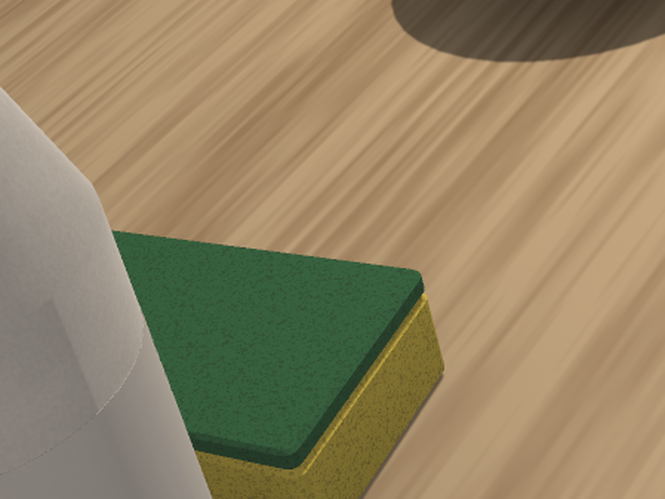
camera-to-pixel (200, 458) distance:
39.3 centimetres
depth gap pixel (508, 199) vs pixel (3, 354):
24.4 centimetres
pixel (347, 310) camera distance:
41.3 centimetres
